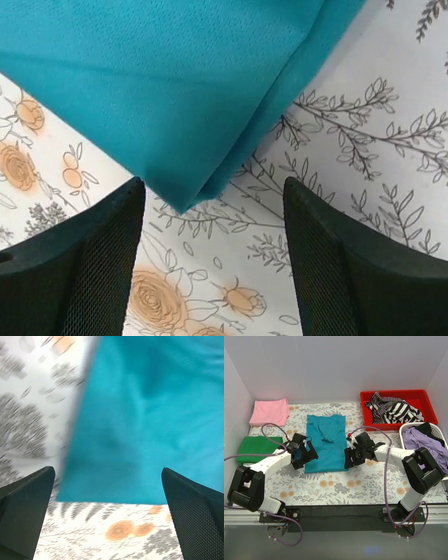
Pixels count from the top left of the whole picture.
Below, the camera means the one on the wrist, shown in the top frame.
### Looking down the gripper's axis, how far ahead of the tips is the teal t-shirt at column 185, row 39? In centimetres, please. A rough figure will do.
3 centimetres along the approach axis.

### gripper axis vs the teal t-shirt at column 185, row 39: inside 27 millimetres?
No.

